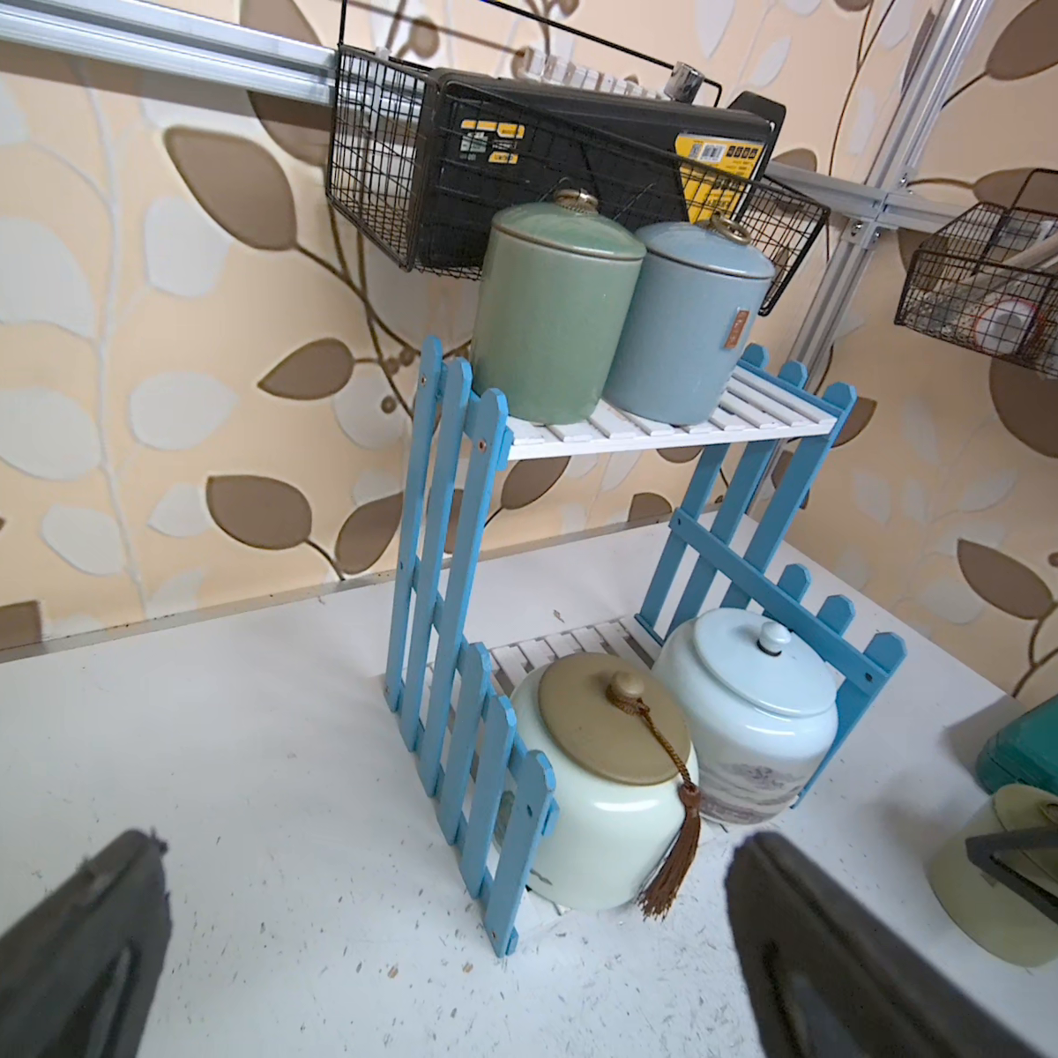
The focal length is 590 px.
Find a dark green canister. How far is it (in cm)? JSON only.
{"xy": [563, 258], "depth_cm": 27.5}
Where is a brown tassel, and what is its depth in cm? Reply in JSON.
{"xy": [658, 897], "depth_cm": 37.0}
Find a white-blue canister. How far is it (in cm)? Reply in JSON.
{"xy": [704, 277], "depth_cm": 30.8}
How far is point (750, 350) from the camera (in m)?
0.479
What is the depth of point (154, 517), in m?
0.513
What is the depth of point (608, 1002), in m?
0.353
